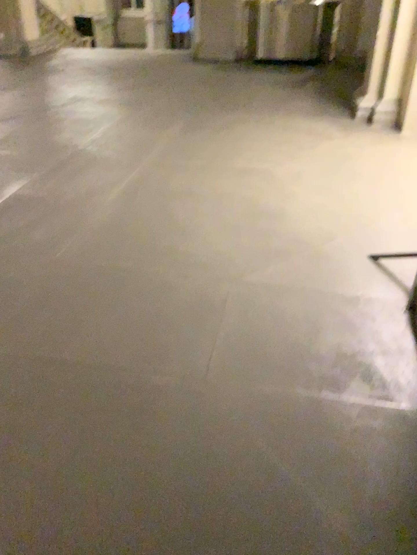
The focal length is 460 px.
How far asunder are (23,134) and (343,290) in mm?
3918

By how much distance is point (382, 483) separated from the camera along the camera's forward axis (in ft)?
4.75

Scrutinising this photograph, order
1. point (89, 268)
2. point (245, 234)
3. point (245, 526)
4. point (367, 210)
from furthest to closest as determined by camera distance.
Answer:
point (367, 210) > point (245, 234) > point (89, 268) > point (245, 526)

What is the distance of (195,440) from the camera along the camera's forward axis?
1.59 m

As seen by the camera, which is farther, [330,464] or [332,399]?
[332,399]

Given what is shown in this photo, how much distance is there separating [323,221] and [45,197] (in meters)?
1.99

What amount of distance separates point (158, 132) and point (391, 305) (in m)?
3.39

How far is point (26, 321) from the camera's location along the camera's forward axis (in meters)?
2.15

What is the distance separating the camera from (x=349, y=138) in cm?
477

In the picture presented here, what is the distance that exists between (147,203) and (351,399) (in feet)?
6.70

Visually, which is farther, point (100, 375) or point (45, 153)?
point (45, 153)

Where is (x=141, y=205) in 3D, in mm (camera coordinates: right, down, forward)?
(-464, -459, 3238)

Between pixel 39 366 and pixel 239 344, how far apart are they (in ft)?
2.74

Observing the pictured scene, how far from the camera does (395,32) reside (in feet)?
15.4

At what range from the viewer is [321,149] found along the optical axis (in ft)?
14.5

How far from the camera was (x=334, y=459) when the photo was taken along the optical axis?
1521mm

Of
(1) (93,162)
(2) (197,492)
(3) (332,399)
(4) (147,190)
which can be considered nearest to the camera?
(2) (197,492)

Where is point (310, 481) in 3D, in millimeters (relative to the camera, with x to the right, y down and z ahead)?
(322, 658, 1451)

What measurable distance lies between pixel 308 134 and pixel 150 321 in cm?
346

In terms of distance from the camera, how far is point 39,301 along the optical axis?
2.28m

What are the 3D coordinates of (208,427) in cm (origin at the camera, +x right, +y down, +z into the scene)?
(0, 55, 164)

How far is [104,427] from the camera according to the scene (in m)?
1.63

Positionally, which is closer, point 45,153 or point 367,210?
point 367,210
